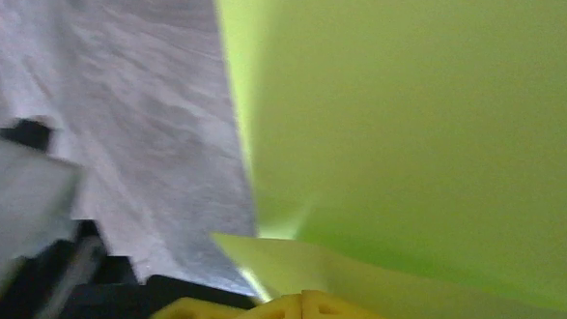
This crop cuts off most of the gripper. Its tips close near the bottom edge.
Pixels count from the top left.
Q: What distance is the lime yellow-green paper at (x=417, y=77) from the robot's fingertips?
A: 6.1 centimetres
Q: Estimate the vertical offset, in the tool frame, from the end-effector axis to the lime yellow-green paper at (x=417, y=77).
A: up: 5.6 centimetres
